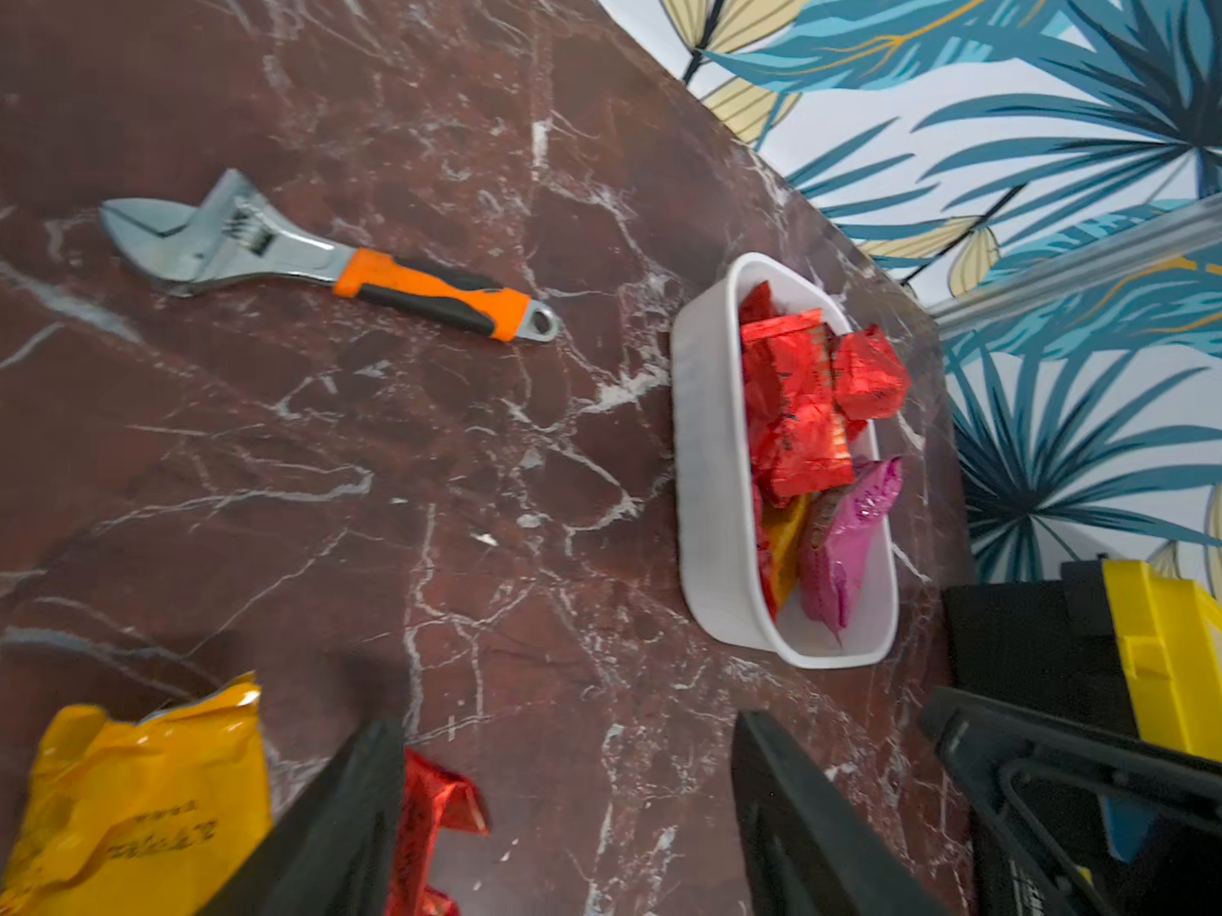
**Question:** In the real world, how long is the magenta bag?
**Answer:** 10.1 centimeters

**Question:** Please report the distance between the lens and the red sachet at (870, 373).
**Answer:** 35.3 centimeters

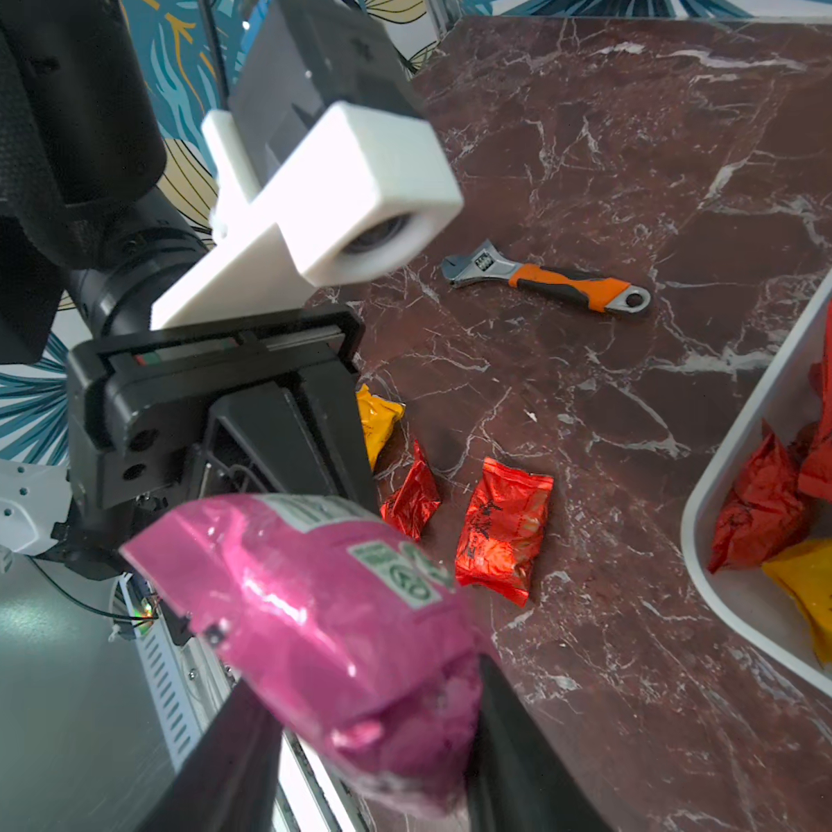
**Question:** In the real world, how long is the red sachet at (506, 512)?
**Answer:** 8.7 centimeters

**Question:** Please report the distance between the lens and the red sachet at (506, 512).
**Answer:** 35.7 centimeters

